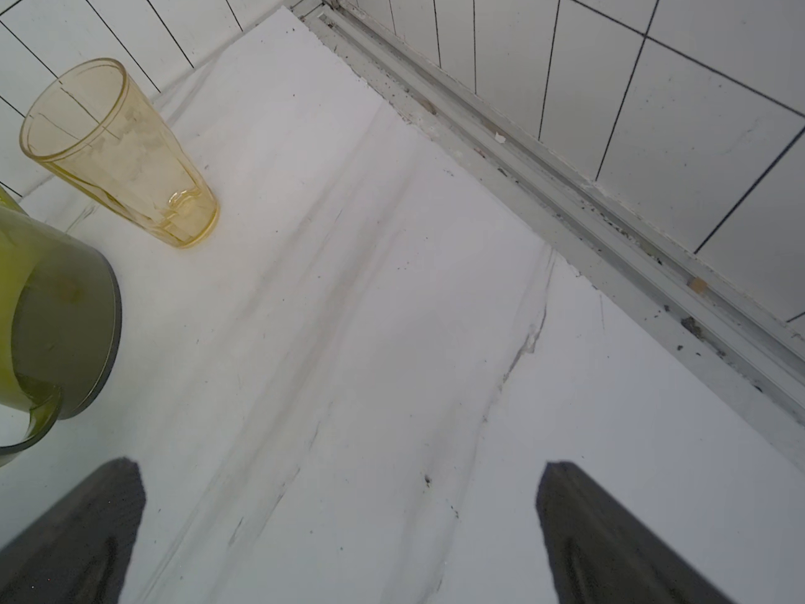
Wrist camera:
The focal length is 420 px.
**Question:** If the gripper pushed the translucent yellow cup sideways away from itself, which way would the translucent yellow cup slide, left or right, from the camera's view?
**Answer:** Left

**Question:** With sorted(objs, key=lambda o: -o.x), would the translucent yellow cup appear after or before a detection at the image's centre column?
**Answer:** After

